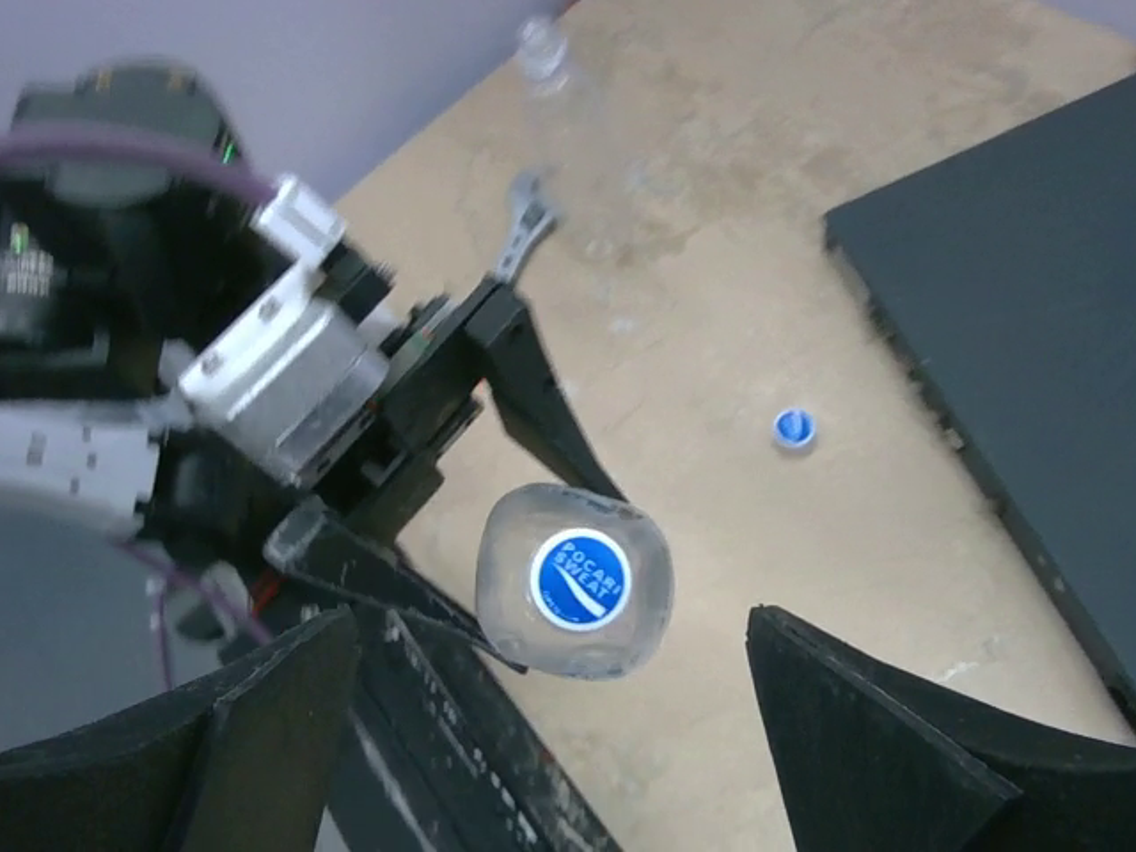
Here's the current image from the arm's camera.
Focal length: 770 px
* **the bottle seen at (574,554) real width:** 0.069 meters
